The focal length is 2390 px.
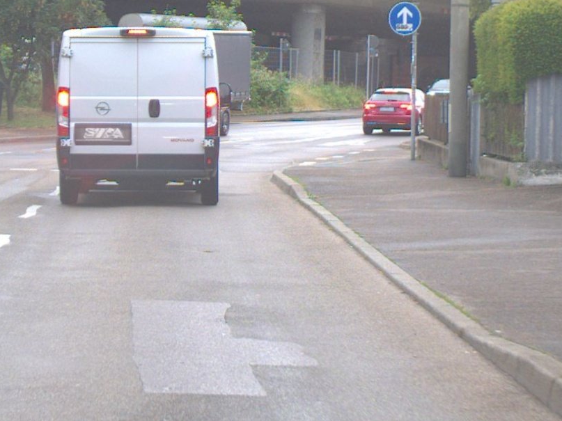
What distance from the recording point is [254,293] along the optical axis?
58.4 ft

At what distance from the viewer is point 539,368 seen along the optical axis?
12.4 meters

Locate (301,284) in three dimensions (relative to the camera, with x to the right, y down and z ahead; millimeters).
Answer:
(163, 574, 18578)

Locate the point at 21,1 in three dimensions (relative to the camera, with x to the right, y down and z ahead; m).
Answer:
(-7.69, -6.18, 70.40)

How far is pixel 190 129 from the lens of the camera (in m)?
28.9

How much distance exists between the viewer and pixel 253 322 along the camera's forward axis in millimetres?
15526

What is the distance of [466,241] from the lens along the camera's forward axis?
2340 cm

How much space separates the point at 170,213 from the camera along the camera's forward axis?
2746 cm

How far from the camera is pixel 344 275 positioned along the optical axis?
19634 millimetres

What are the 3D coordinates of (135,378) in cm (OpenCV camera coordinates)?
(-76, 87, 1246)

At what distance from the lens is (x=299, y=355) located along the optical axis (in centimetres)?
1376

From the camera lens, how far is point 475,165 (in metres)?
36.3
